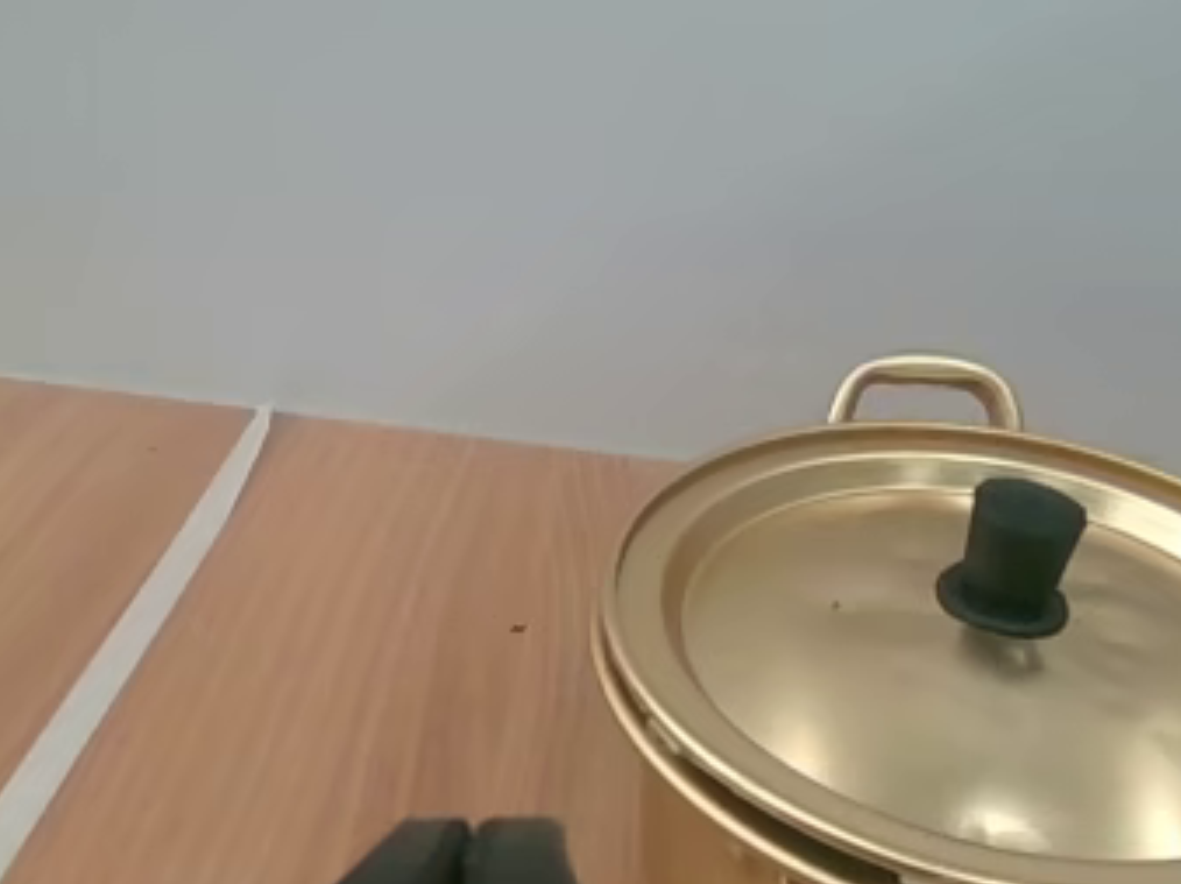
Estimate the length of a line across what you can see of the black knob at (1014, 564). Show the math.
True span ≈ 3.1 cm
Edges: (993, 629), (1040, 486)
Apparent span = √((1040 - 993)² + (629 - 486)²) = 151 px
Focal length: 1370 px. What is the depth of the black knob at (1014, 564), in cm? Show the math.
Depth = focal length · true span / apparent span = 1370 · 3.1 / 151 = 28.1 cm
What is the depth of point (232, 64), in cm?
43.6
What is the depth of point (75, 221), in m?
0.469
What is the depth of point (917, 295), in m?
0.461
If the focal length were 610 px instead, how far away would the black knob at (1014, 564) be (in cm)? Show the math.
Depth = focal length · true span / apparent span = 610 · 3.1 / 151 = 12.5 cm
